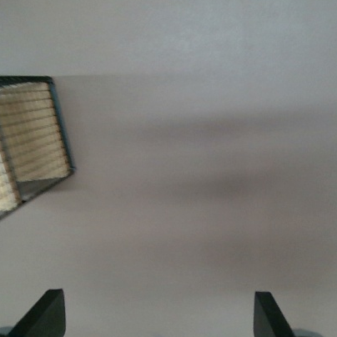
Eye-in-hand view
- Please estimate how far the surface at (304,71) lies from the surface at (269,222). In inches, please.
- 9 inches.
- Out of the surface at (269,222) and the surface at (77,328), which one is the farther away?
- The surface at (77,328).
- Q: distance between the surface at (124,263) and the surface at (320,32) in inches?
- 19 inches.
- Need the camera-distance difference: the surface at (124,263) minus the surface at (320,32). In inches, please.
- 6 inches.
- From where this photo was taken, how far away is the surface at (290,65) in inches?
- 17 inches.
